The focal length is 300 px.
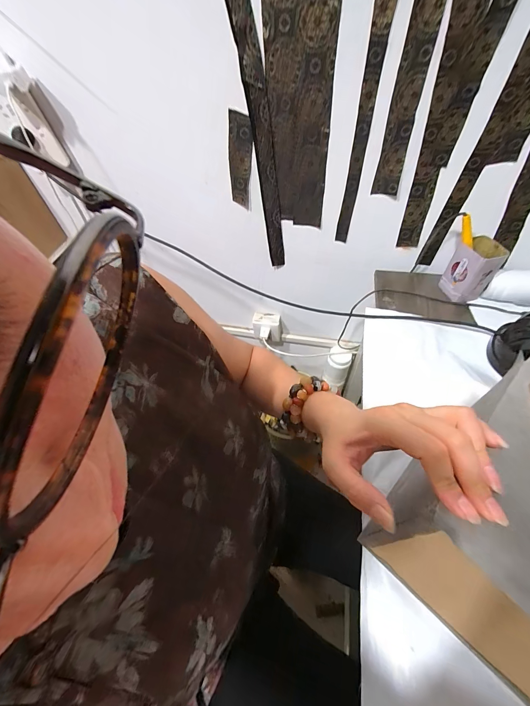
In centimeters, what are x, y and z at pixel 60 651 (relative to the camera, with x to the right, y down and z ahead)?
(-10.2, 14.9, 14.7)

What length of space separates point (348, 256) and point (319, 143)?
0.845 ft

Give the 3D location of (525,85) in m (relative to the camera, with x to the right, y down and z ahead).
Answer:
(0.385, -0.397, 0.438)

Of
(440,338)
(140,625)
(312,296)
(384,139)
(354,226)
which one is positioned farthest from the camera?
(312,296)

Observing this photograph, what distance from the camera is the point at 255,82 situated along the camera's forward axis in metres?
0.50

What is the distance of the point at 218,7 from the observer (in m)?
0.45

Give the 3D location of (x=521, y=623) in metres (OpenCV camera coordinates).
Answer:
(0.274, 0.290, 0.316)

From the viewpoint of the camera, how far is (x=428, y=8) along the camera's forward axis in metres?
0.41

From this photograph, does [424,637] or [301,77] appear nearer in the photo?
[424,637]

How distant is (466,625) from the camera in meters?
0.33

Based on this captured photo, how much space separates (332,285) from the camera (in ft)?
2.60

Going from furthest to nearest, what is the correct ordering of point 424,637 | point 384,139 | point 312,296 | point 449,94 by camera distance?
point 312,296, point 384,139, point 449,94, point 424,637

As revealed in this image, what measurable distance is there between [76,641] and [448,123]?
754 mm

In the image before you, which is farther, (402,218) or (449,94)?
(402,218)

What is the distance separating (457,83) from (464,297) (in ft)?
1.25

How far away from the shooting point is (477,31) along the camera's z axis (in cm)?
40.1

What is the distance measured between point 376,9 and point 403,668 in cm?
85.9

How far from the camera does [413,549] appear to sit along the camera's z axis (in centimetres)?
36.5

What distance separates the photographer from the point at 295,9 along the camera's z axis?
43.5 centimetres

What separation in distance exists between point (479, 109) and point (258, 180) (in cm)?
39.1

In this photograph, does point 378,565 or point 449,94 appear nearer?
point 378,565

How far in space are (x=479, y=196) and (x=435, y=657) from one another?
721 mm

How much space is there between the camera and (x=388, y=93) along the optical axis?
1.559 ft
